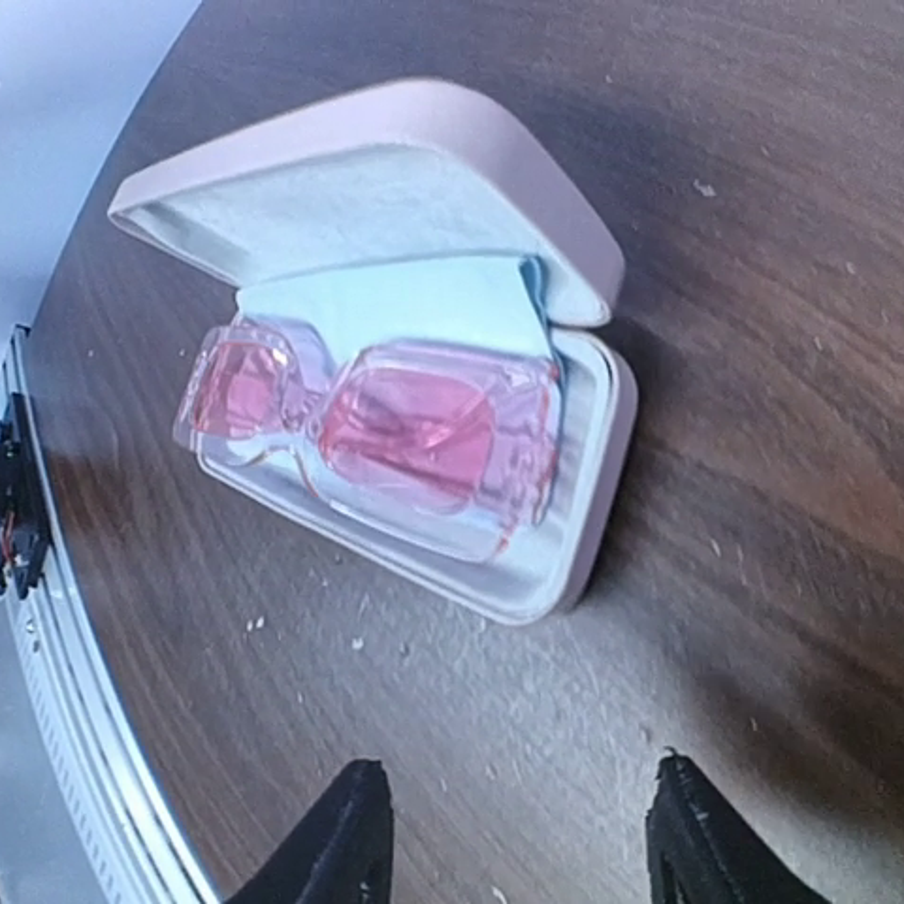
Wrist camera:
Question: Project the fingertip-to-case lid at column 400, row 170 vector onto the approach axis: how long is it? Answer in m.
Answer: 0.072 meters

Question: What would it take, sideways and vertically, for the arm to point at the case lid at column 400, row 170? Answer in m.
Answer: 0.024 meters left, then 0.090 meters up

